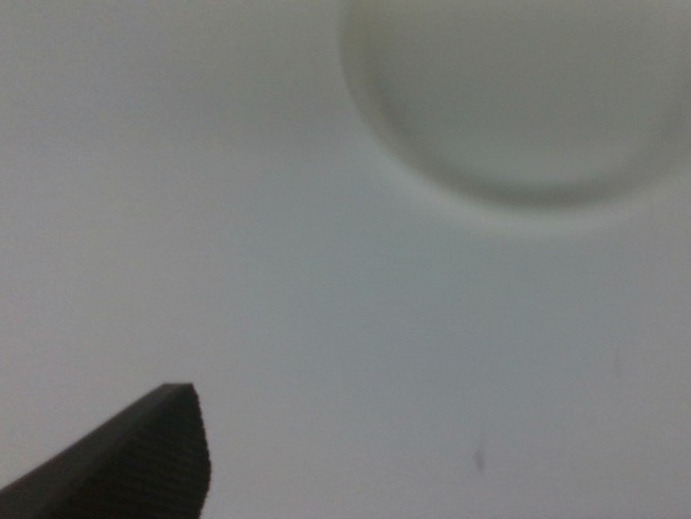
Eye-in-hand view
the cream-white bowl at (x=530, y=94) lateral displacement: 1.7 inches to the right
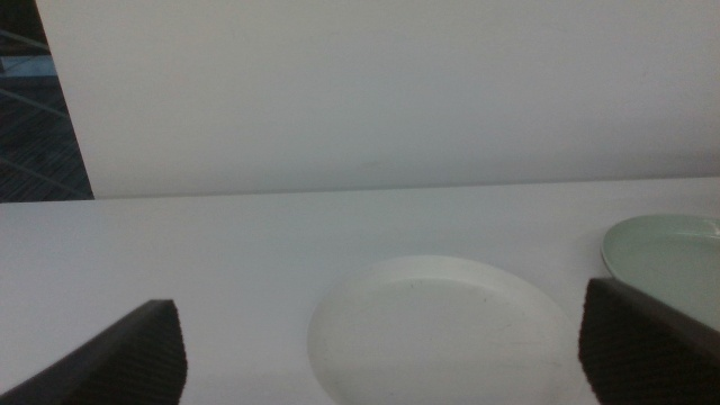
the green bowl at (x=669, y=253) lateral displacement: 10.9 inches to the right
